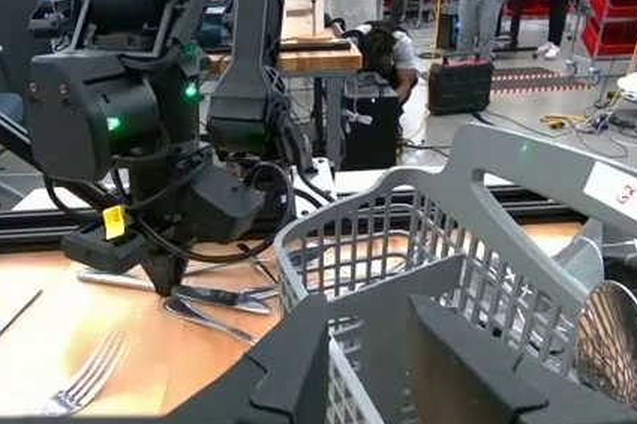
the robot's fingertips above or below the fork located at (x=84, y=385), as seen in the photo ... above
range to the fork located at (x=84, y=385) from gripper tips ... 0.330 meters
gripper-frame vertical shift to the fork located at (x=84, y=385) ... down 0.177 meters
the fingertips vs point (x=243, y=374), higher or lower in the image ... higher
